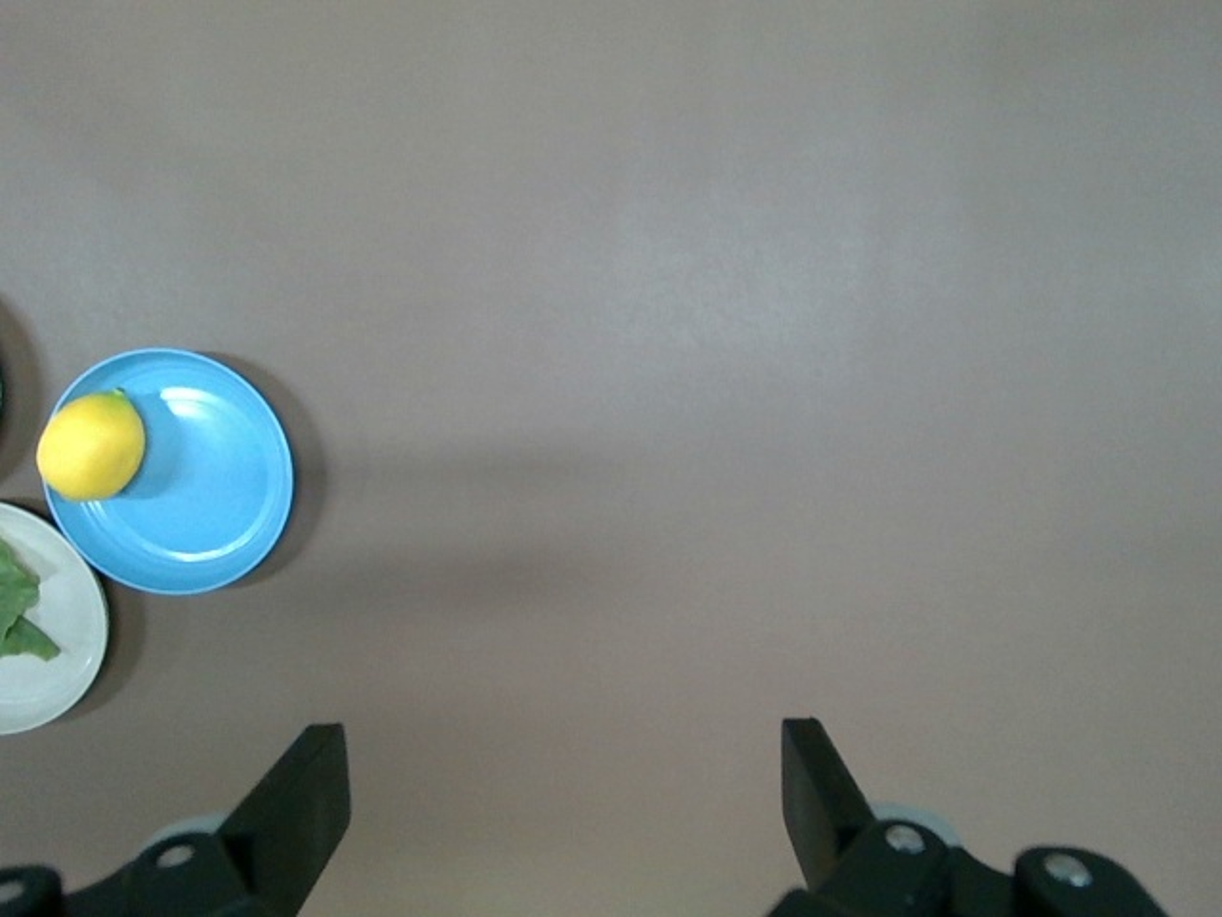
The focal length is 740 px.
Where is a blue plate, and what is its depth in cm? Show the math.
Position in the image: (201, 514)
Opposite edges: (154, 592), (188, 351)
Apparent size = √((188 - 154)² + (592 - 351)²) = 243 px
Actual size ≈ 19.6 cm
Distance = focal length × actual size / apparent size = 740 × 19.6 / 243 = 59.7 cm
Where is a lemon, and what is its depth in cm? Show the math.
Position in the image: (90, 447)
Opposite edges: (90, 394), (90, 499)
Apparent size = 499 - 394 = 105 px
Actual size ≈ 7.8 cm
Distance = focal length × actual size / apparent size = 740 × 7.8 / 105 = 55.0 cm
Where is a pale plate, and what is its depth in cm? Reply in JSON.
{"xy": [41, 692], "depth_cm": 60.8}
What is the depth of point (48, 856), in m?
0.649
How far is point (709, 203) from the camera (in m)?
0.582
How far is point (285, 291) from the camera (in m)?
0.591
